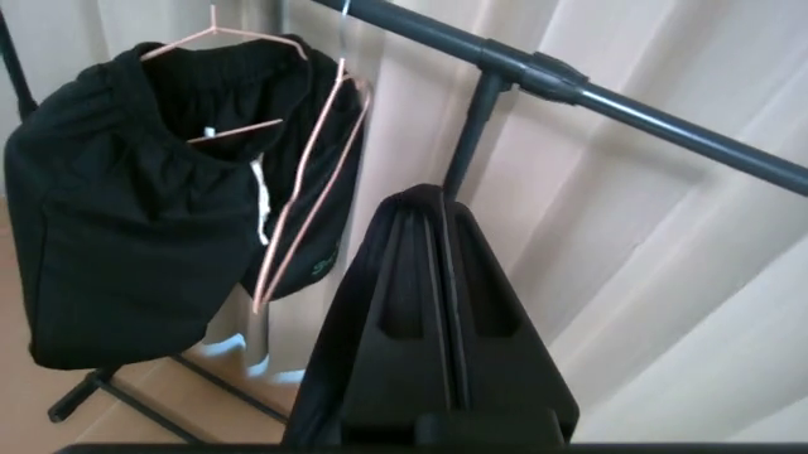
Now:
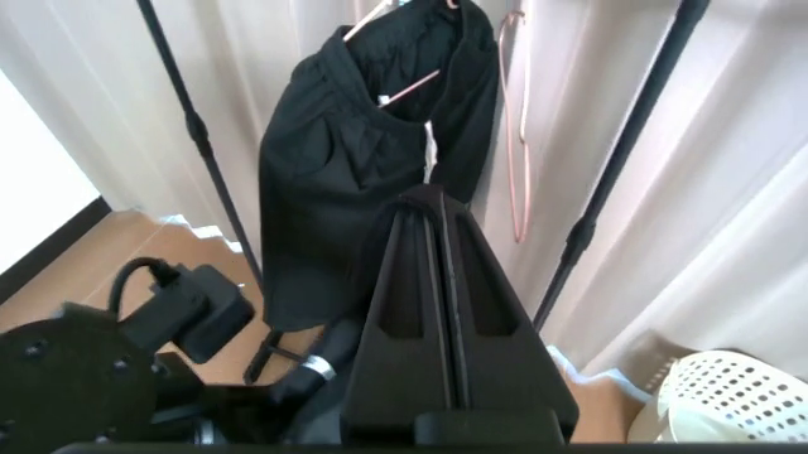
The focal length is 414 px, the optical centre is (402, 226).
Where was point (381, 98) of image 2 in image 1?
[208, 130]
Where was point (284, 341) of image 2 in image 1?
[119, 376]
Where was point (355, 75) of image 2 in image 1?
[148, 94]
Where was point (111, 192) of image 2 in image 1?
out of view
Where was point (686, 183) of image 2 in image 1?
[531, 284]
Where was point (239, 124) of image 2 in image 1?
hidden
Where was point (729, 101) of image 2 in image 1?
[567, 213]
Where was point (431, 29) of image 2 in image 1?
[285, 76]
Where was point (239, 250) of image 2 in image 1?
hidden
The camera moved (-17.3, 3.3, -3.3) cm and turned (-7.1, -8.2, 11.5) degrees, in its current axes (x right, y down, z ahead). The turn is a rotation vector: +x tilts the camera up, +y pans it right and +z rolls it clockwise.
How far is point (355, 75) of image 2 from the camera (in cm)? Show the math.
In image 1: (148, 94)
Lens distortion: small
Without the rotation = (148, 94) rotated by (7.1, 8.2, -11.5) degrees = (191, 95)
Disparity in x = 191 − 355 = -164 px
Pixels from centre = 191 − 402 = -211 px
Depth = (focal length × move right − pixels from centre × move ahead) / disparity = (414 × (-17.3) − (-211) × (-3.3)) / (-164) = (-7162.2 − 696.3) / (-164) = -7858.5 / (-164) = 47.9 cm
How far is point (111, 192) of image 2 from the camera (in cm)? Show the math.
In image 1: out of view, so can't triangulate
Estimated depth ≈ 164.0 cm
